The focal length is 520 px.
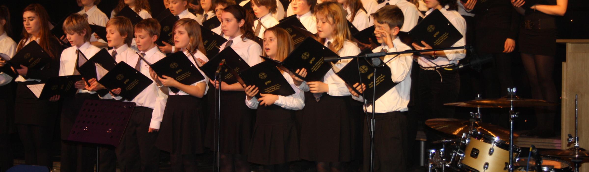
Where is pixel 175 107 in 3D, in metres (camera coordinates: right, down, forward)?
(-0.90, 0.17, 3.95)

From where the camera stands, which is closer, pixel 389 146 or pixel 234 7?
pixel 389 146

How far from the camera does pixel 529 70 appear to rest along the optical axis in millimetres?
4156

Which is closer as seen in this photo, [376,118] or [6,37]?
[376,118]

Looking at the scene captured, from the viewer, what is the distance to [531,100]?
3197 mm

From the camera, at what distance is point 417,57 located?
4.10m

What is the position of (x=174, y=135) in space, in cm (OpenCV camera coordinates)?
(-92, 37, 395)

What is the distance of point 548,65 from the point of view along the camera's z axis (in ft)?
13.3

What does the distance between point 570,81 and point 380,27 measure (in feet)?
5.26

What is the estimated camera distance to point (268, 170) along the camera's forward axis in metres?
3.90

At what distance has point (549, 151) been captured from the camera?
136 inches

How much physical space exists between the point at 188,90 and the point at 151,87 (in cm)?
43

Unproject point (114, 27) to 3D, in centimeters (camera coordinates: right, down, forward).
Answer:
(-150, -49, 435)

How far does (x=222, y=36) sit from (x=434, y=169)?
6.94ft

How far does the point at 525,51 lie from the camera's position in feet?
13.5

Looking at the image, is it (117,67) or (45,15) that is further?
(45,15)

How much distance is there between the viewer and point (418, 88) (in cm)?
444

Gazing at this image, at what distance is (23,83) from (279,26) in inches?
95.8

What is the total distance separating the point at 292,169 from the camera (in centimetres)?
477

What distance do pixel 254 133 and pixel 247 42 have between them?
78 centimetres

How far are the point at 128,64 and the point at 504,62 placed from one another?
9.94ft
